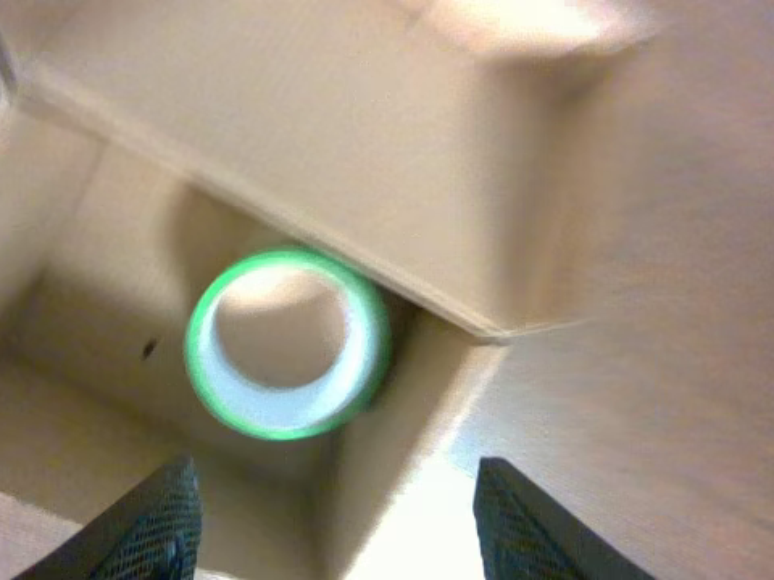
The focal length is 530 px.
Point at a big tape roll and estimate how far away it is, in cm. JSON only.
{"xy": [286, 345], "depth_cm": 30.5}
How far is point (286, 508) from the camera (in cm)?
29.1
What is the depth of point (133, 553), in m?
0.07
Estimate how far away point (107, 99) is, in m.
0.18
